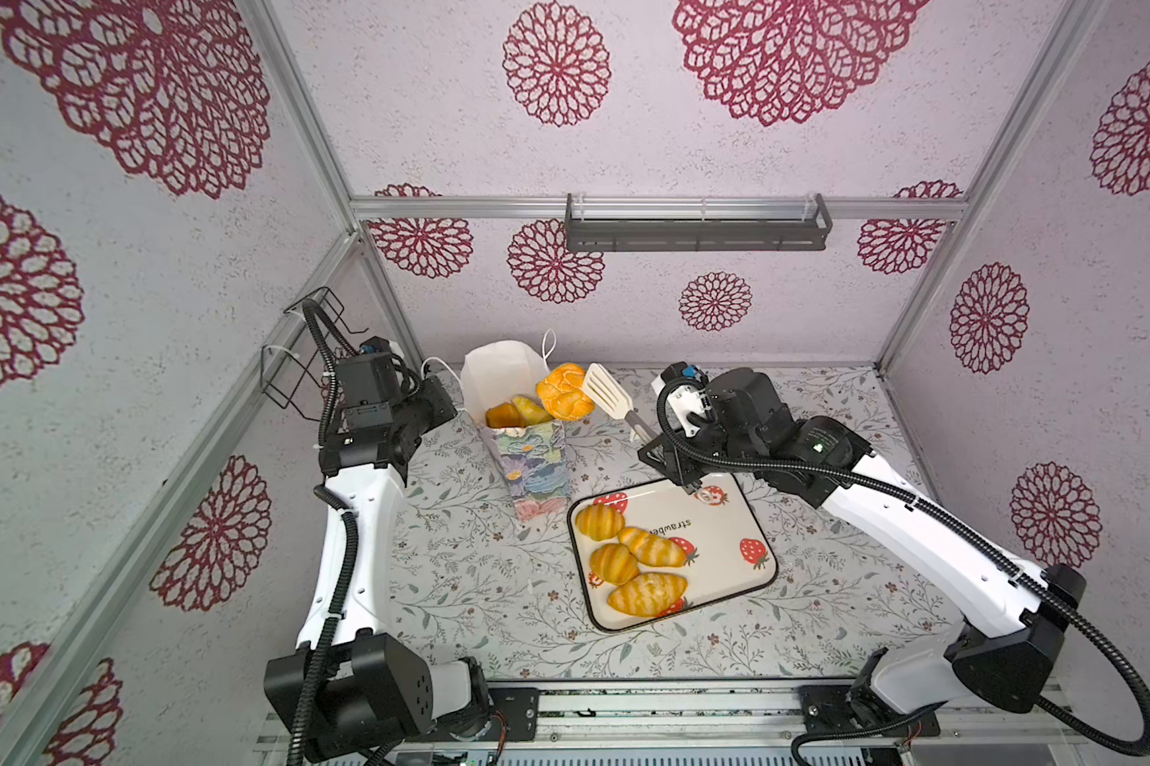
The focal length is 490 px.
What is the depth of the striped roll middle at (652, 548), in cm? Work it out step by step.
Physical size ≈ 13.5 cm
Opposite edges: (617, 535), (686, 560)
Size in pixels = √((686 - 617)² + (560 - 535)²) = 73 px
Distance from the camera = focal length · physical size / size in pixels = 490 · 13.5 / 73 = 90.6 cm
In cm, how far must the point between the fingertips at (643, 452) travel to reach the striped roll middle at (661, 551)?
27.9
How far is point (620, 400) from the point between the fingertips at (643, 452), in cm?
8.2
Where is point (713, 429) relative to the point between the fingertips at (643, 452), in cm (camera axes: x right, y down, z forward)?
8.4, -3.7, -9.1
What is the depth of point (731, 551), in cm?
92.9
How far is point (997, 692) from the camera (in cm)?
45.0
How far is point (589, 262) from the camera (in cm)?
106.5
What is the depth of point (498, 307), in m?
1.143
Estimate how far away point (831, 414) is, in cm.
115.1
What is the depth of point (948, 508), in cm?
104.0
